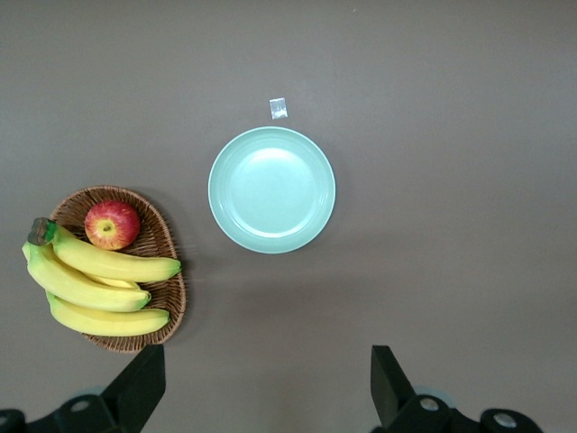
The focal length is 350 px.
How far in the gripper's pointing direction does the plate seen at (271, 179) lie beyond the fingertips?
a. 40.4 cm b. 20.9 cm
a
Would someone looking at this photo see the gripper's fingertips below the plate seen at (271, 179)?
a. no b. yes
b
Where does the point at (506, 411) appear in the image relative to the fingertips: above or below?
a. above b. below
b
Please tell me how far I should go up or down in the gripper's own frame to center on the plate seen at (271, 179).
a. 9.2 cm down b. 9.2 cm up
b
